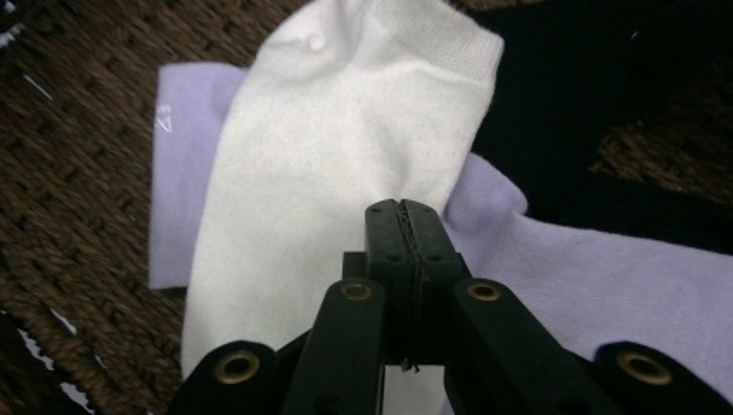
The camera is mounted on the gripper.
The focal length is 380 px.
Query: Let me know the depth of the surface at x=284, y=28. No need to be exact. Write numbers in words.
Result: fourteen centimetres
Query: Let me know the depth of the surface at x=624, y=85. No need to be exact. Write numbers in words.
Result: eleven centimetres
Query: Let me know the depth of the surface at x=312, y=244. No need to be exact. Write numbers in words.
Result: ten centimetres
Query: Let me know the depth of the surface at x=486, y=99. No need to be exact. Write numbers in words.
Result: eleven centimetres
Query: Let me know the depth of the surface at x=109, y=383. No need to be exact. Write numbers in words.
Result: thirteen centimetres
Query: Let me know the depth of the surface at x=659, y=253. No need to be exact. Write numbers in words.
Result: ten centimetres
